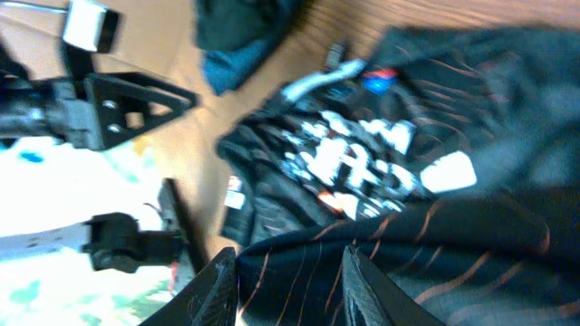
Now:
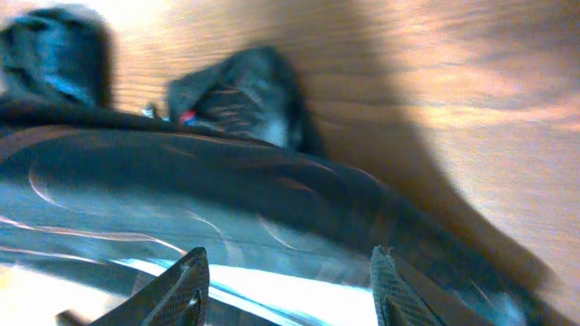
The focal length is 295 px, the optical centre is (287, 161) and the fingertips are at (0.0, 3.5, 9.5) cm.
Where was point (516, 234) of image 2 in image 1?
out of view
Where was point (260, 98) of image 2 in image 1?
[509, 100]
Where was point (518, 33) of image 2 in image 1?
out of view
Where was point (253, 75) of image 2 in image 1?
[518, 64]
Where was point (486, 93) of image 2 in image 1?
out of view
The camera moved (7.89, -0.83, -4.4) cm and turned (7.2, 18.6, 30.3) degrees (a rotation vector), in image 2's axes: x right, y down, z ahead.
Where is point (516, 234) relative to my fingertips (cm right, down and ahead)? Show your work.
Same point in image 1: out of view, so can't triangulate
Depth ≈ 20.1 cm
Right of the camera ≈ 15.8 cm
Down from the camera ≈ 5.0 cm
From the fingertips = (right, down, depth) − fingertips = (15.8, 5.0, 20.1) − (0.0, 3.5, 9.5) = (15.8, 1.5, 10.6) cm
Is that point where the fingertips would close? no
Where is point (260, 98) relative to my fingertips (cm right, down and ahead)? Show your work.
Same point in image 1: (509, 100)
Lens distortion: small
Without the rotation = (509, 100) rotated by (-7.2, -18.6, -30.3) degrees = (345, 79)
Disparity in x = 345 − 260 = 85 px
Pixels from centre = 345 − 287 = 58 px
Depth = (focal length × move right − pixels from centre × move ahead) / disparity = (295 × 7.89 − 58 × (-4.4)) / 85 = (2327.55 − (-255.2)) / 85 = 2582.75 / 85 = 30.4 cm
Right of the camera = (x − centre x) × depth / focal length = (260 − 287) × 30.4 / 295 = -2.8 cm
Down from the camera = (y − centre y) × depth / focal length = (98 − 161) × 30.4 / 295 = -6.5 cm
From the fingertips = (right, down, depth) − fingertips = (-2.8, -6.5, 30.4) − (0.0, 3.5, 9.5) = (-2.8, -10.0, 20.9) cm
Is that point where the fingertips would close? no
